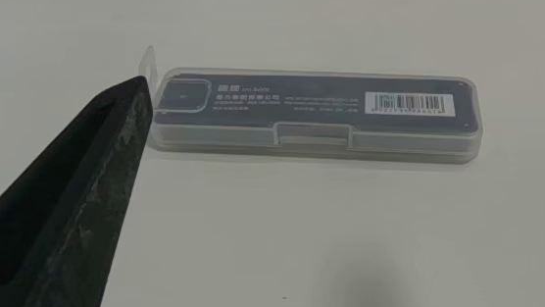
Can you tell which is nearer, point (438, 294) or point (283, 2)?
point (438, 294)

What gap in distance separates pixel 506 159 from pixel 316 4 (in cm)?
15.1

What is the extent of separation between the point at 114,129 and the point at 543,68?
10.85 inches

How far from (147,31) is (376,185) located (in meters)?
0.17

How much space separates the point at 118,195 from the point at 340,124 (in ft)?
0.61

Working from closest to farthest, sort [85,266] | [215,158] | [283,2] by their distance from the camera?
[85,266], [215,158], [283,2]

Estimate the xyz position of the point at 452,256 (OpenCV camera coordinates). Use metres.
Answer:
(0.073, 0.041, 0.253)

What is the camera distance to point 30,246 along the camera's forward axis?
3.41 inches

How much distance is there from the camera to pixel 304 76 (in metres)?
0.31

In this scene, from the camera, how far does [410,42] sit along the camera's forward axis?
34.2 cm

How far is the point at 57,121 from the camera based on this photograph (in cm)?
32.4

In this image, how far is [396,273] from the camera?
251 mm

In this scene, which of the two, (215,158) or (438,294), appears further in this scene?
(215,158)

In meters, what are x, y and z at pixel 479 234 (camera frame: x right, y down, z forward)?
(0.086, 0.034, 0.258)

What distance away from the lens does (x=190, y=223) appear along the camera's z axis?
276 millimetres

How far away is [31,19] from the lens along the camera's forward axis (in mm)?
384

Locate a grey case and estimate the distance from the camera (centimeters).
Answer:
(316, 113), 29.1 centimeters

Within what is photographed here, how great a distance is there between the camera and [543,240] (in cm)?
25.4
